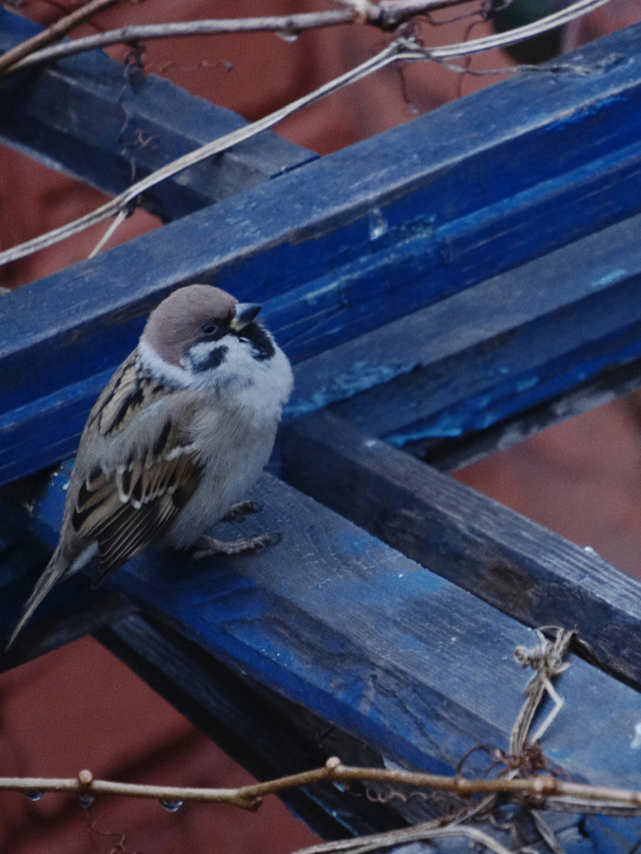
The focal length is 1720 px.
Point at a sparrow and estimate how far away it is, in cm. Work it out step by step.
Pixel: (173, 438)
Endpoints: (7, 648), (258, 305)
Size in pixels = sqrt((258 - 7)^2 + (648 - 305)^2) = 425 px
Actual size: about 12.3 cm
Distance from the camera = focal length * actual size / size in pixels = 1720 * 12.3 / 425 = 49.8 cm
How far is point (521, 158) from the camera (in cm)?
52.4
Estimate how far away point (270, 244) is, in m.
0.505
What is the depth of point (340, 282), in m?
0.512
